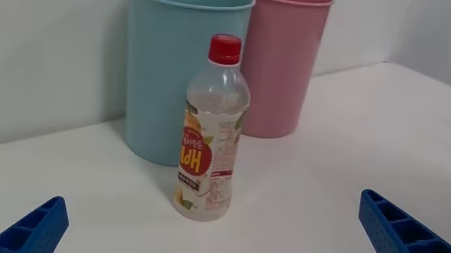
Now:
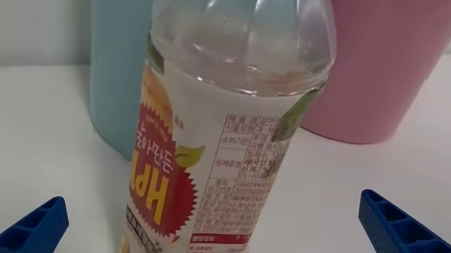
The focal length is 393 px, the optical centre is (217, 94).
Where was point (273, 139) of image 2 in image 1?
[235, 129]
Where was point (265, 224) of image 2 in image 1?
[236, 181]
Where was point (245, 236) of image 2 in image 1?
[230, 171]
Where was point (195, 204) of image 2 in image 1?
[211, 159]
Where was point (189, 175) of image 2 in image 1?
[209, 147]
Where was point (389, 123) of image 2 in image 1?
[291, 122]
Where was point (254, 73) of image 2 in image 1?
[225, 107]
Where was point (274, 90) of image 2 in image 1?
[233, 112]
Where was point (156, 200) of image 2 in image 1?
[195, 162]
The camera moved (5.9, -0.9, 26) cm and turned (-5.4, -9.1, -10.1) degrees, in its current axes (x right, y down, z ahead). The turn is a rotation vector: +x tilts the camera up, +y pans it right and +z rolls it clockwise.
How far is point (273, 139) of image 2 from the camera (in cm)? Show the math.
In image 1: (235, 129)
Lens distortion: small
Corrected for the turn = (235, 129) rotated by (5.4, 9.1, 10.1) degrees = (295, 101)
Parallax in y = 101 − 139 = -38 px
Pixels from centre = 101 − 94 = 7 px
Depth = (focal length × move down − pixels from centre × move ahead) ÷ parallax = (393 × (-0.9) − 7 × 26) ÷ (-38) = (-353.7 − 182) ÷ (-38) = -535.7 ÷ (-38) = 14.1 cm
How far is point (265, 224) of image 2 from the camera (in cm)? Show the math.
In image 1: (236, 181)
Lens distortion: small
Corrected for the turn = (236, 181) rotated by (5.4, 9.1, 10.1) degrees = (286, 152)
Parallax in y = 152 − 224 = -72 px
Pixels from centre = 152 − 94 = 58 px
Depth = (focal length × move down − pixels from centre × move ahead) ÷ parallax = (393 × (-0.9) − 58 × 26) ÷ (-72) = (-353.7 − 1508) ÷ (-72) = -1861.7 ÷ (-72) = 25.9 cm
